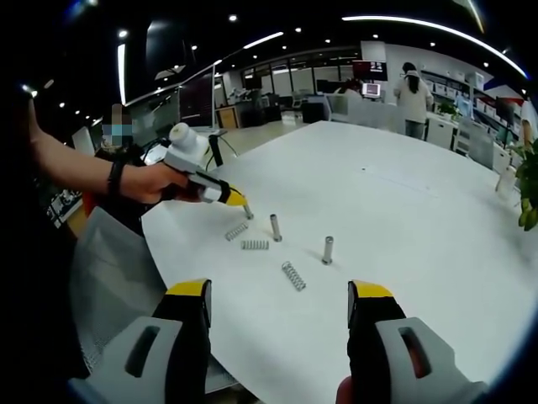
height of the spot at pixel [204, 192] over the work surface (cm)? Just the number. 11.0
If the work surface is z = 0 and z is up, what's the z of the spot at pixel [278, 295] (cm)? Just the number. 0.0
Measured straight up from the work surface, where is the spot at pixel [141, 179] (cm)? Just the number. 17.9
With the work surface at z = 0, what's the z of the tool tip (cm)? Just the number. 12.9
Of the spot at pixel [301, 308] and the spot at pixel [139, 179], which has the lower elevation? spot at pixel [301, 308]
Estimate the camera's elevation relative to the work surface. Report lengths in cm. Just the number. 25.4
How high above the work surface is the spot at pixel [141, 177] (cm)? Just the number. 18.2
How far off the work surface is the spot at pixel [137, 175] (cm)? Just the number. 18.8
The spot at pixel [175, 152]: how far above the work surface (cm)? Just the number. 19.4
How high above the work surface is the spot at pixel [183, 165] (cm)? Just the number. 17.0
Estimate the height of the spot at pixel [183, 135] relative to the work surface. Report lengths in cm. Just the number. 21.7
